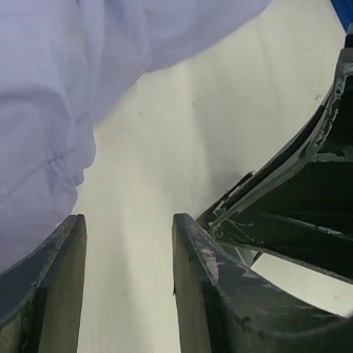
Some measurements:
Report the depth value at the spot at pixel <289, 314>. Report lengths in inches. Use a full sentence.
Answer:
The spot at pixel <289, 314> lies at roughly 2.9 inches from the camera.
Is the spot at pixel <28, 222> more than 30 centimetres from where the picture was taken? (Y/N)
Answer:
N
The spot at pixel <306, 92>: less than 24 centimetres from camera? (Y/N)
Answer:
N
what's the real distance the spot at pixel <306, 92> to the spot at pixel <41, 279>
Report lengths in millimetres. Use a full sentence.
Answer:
Between the spot at pixel <306, 92> and the spot at pixel <41, 279>, the distance is 325 millimetres.
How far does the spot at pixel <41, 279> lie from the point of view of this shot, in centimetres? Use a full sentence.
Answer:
From where the picture was taken, the spot at pixel <41, 279> is about 8.8 centimetres away.
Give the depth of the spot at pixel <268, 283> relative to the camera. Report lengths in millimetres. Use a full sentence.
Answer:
The camera is separated from the spot at pixel <268, 283> by 92 millimetres.
